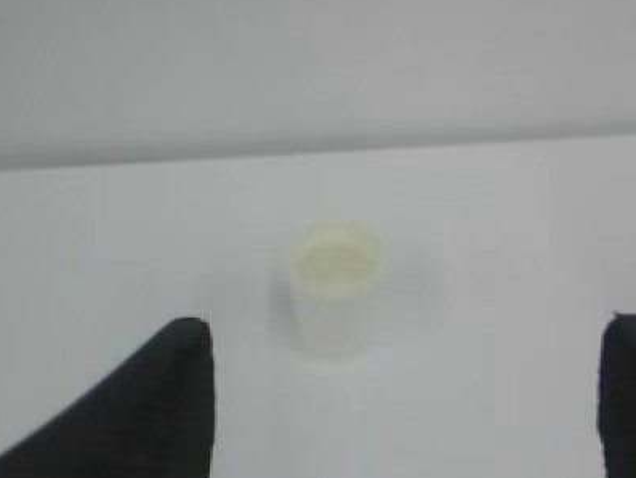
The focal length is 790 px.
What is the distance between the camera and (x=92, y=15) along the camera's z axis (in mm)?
652

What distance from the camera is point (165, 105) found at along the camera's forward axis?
2.336 feet

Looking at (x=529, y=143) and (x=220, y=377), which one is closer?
(x=220, y=377)

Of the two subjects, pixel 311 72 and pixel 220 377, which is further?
pixel 311 72

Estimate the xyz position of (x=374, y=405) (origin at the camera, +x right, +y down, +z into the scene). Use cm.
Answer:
(3.8, 11.1, 54.4)

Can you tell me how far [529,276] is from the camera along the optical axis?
62.3cm

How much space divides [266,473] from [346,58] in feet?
1.144

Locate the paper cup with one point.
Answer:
(337, 287)

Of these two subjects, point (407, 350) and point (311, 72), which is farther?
point (311, 72)

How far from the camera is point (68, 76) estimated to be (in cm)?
69.1

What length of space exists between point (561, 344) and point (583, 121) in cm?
26.1

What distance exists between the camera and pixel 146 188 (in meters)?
0.723

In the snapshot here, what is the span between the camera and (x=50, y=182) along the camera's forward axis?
2.413 feet

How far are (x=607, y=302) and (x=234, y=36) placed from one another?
1.224 ft

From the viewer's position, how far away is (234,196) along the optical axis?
0.712m

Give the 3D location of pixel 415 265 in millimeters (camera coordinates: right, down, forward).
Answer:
(79, 22, 639)

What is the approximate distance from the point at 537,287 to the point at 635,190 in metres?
0.165

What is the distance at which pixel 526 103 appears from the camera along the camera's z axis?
0.716 meters
